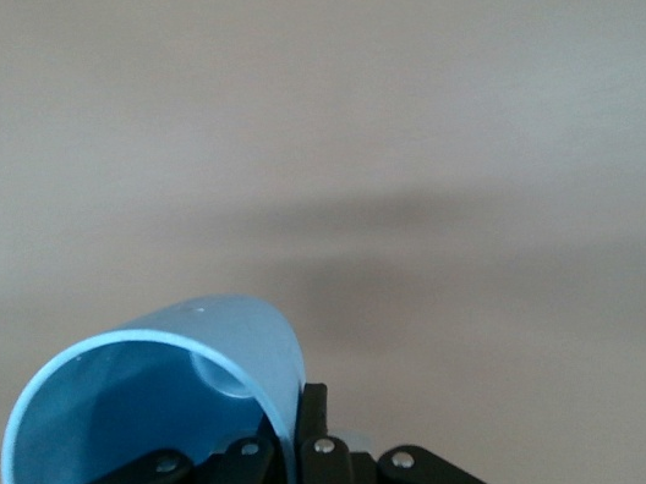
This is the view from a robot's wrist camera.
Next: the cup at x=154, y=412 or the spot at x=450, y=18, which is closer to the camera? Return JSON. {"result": "cup at x=154, y=412"}
